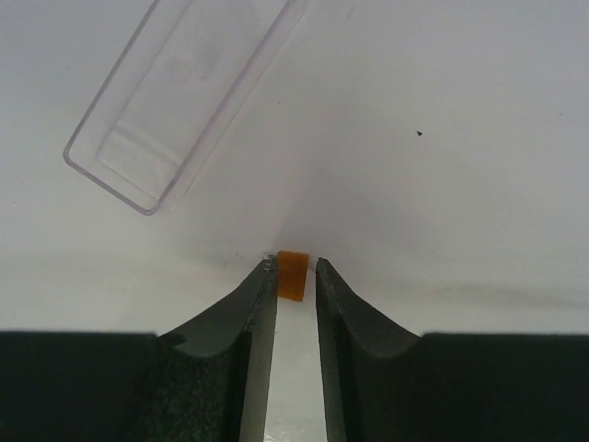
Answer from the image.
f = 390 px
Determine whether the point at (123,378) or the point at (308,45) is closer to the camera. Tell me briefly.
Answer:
Looks like the point at (123,378).
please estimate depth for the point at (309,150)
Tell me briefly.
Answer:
147 millimeters or so.
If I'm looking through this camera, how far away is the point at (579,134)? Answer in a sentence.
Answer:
The camera is 144 millimeters from the point at (579,134).
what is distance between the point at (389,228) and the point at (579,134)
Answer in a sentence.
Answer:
I get 79 millimeters.
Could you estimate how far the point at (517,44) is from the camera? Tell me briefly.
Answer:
Roughly 140 millimeters.
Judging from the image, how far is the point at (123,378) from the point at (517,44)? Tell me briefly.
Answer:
roughly 164 millimeters
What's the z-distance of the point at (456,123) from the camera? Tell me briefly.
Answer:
Looks like 144 millimeters.
